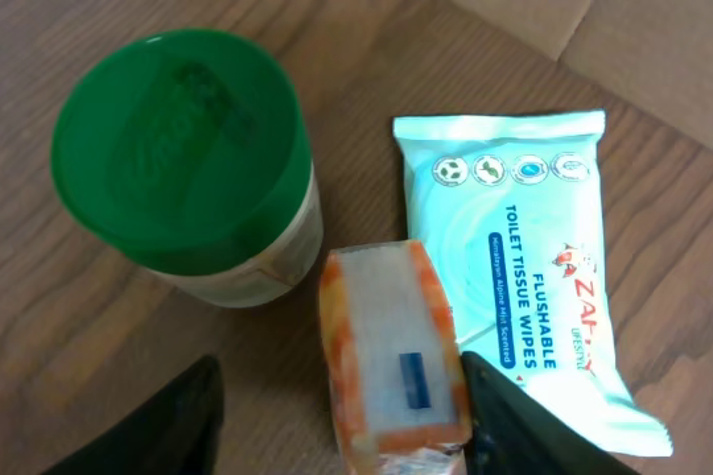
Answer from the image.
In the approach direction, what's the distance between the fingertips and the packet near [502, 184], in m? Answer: Approx. 0.092 m
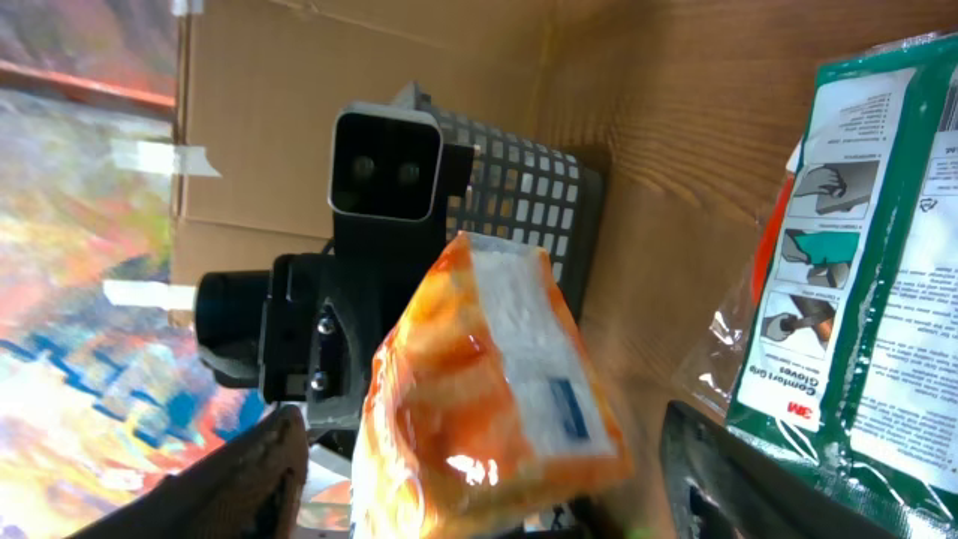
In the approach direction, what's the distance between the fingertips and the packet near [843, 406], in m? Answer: Approx. 0.166 m
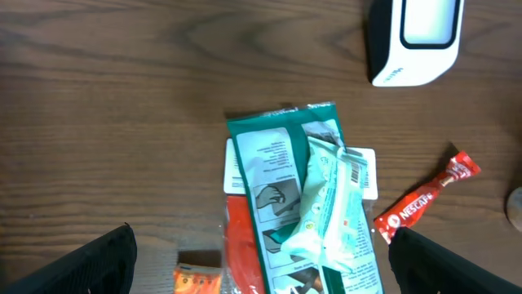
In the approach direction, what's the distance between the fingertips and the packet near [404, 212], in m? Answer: Approx. 0.207 m
